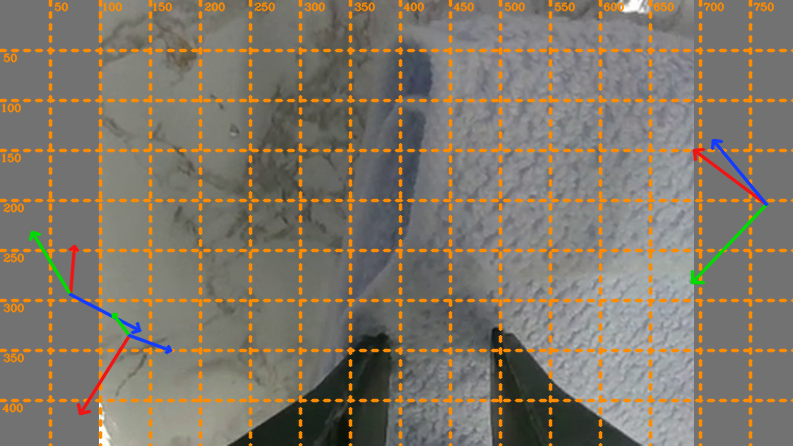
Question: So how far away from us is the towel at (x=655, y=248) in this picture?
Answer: around 14.3 cm

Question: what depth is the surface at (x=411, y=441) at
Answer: around 15.1 cm

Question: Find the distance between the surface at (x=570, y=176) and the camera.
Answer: around 12.8 cm

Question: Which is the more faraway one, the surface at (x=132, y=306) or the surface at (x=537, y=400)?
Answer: the surface at (x=132, y=306)

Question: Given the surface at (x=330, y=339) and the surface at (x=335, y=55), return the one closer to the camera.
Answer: the surface at (x=335, y=55)

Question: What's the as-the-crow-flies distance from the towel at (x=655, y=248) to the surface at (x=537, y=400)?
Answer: around 5.8 cm

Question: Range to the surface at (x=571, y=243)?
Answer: around 13.5 cm

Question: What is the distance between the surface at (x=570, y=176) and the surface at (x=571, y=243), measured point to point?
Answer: around 1.5 cm

